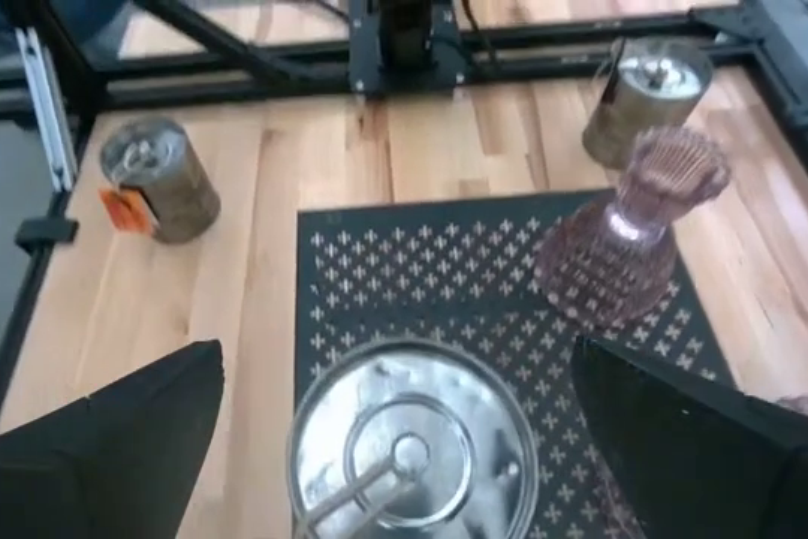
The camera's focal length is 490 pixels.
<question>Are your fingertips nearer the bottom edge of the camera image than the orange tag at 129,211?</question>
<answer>Yes.</answer>
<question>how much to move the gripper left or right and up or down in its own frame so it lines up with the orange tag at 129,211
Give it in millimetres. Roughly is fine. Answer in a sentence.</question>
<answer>You'd move 205 millimeters left and 41 millimeters down.</answer>
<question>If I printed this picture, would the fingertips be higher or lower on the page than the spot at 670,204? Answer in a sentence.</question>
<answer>In the picture, the fingertips appear lower than the spot at 670,204.</answer>
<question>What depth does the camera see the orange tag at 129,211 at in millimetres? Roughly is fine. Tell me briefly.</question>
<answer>Roughly 413 millimeters from the viewpoint.</answer>
